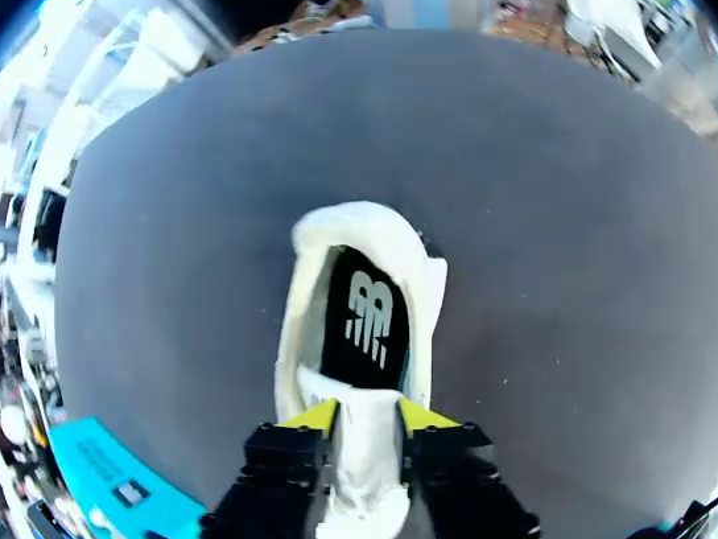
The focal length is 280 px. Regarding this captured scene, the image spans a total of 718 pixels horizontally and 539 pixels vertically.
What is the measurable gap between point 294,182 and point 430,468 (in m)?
0.24

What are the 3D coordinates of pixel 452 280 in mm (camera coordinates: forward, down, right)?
(207, 8, 72)

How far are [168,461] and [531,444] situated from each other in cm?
45.3

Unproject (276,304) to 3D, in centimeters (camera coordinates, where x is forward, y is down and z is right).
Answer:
(23.7, 3.0, -7.3)

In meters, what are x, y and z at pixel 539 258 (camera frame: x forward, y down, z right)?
(0.193, -0.012, 0.146)

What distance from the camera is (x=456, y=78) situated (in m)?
0.22

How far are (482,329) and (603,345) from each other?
0.13m

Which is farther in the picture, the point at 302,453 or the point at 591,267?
the point at 591,267

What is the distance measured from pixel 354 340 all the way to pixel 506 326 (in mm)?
120

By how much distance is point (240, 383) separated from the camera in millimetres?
238

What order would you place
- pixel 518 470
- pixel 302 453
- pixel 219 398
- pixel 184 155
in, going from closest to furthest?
pixel 302 453, pixel 518 470, pixel 219 398, pixel 184 155

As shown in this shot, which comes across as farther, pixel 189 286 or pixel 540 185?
pixel 189 286

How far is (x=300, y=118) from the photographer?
25.3 centimetres

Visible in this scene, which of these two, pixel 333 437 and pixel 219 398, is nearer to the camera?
pixel 333 437

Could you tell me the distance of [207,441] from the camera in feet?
0.80

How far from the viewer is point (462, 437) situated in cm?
7.4

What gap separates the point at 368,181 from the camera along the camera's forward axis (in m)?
0.23

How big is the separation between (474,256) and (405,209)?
66mm

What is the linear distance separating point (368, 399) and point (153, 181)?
15.45 inches

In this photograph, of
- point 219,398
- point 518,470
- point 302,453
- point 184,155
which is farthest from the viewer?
point 184,155

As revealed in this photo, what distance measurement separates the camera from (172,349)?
0.862 feet

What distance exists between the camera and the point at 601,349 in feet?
0.56

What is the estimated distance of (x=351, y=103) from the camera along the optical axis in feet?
0.79
